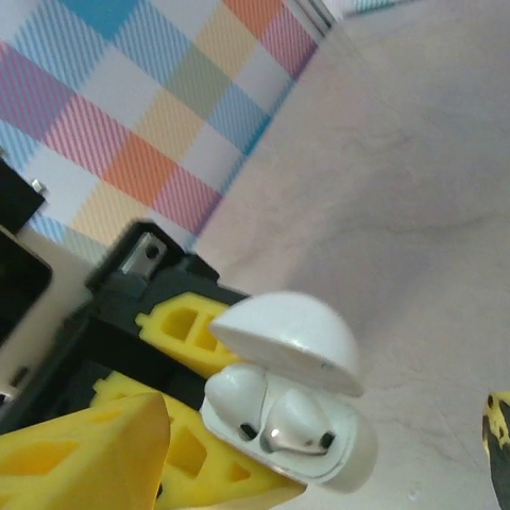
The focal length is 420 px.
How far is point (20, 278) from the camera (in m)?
0.122
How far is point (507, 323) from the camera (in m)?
0.314
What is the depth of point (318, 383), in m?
0.099
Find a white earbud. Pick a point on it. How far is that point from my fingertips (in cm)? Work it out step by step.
Where the fingertips would meet: at (324, 413), depth ≈ 9.3 cm
White earbud: at (298, 427), depth ≈ 9.1 cm
Ahead = object depth - fingertip depth = 9.1 - 9.3 = -0.2 cm
Right of the fingertips ≈ -0.6 cm
Down from the fingertips ≈ 0.2 cm
Straight-line distance = √(ahead² + right² + down²) = √((-0.2)² + (-0.6)² + 0.2²) = 0.7 cm
